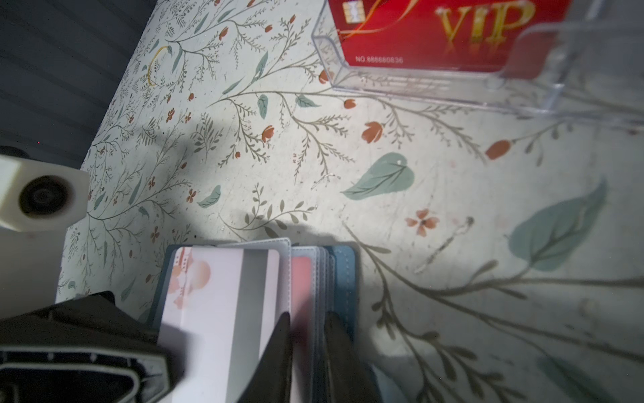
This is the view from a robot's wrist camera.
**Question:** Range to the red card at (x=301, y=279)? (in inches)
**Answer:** 3.8

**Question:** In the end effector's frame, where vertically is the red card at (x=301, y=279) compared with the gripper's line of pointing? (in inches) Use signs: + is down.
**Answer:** -0.6

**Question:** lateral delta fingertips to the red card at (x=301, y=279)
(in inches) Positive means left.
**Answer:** 0.1

